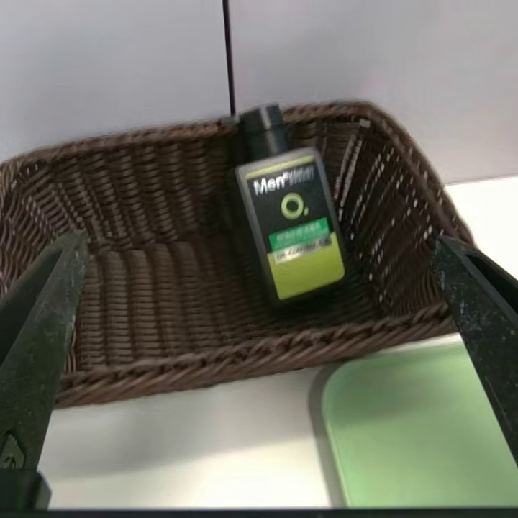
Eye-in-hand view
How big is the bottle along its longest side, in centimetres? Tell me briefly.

It's 13.3cm long.

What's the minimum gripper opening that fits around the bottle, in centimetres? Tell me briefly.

Looks like 6.6cm.

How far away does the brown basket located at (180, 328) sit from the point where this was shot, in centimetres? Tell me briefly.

It's about 34.8cm away.

